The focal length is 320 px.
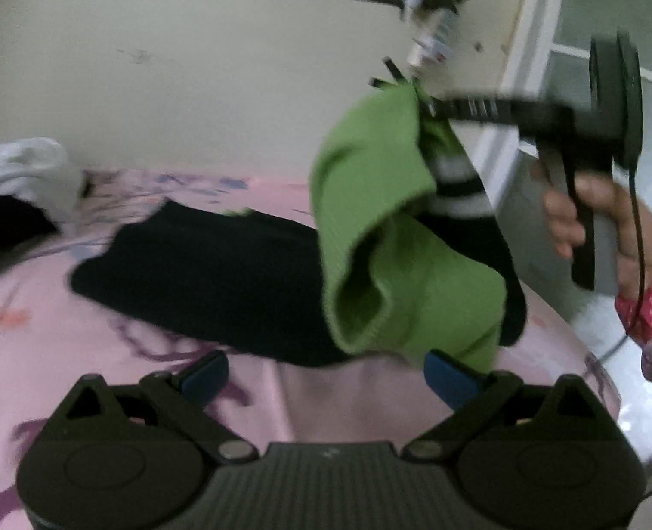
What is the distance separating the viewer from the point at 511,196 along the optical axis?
2.186 ft

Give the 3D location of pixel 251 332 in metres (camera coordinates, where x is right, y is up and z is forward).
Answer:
(-0.057, -0.052, 0.240)

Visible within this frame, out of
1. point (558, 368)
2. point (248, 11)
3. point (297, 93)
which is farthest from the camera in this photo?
point (297, 93)

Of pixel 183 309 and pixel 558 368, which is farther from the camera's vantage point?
pixel 558 368

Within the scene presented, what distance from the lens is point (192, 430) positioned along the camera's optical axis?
2.46 inches

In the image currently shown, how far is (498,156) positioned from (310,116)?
46.3 centimetres

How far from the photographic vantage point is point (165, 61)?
40.5cm

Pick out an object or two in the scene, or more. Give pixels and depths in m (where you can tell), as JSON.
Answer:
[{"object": "green knit garment", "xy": [391, 250]}, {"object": "black garment", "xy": [202, 280], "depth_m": 0.266}, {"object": "pink floral sheet", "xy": [64, 345], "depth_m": 0.172}]

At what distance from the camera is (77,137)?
40.3cm

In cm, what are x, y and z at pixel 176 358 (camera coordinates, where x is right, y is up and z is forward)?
(-10.5, -6.4, 20.1)

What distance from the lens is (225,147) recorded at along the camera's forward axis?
0.533 meters

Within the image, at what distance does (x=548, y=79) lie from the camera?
529 mm

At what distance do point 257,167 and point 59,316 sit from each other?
45.3 cm

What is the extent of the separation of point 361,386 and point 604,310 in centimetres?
57.2

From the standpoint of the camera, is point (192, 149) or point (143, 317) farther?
point (192, 149)

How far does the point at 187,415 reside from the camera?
0.069m

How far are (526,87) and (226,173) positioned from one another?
71.6 cm

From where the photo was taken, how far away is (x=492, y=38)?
56.9 cm
